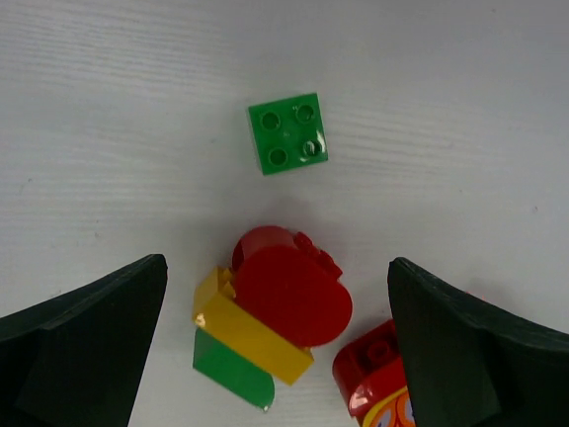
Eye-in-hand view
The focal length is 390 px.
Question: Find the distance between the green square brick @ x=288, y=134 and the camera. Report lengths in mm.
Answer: ~168 mm

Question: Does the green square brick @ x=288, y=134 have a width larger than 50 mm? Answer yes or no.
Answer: No

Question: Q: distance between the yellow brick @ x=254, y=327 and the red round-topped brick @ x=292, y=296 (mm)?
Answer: ~23 mm

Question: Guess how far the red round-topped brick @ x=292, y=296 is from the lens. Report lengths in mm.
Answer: ~179 mm

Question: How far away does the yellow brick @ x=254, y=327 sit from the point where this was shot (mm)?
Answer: ~179 mm

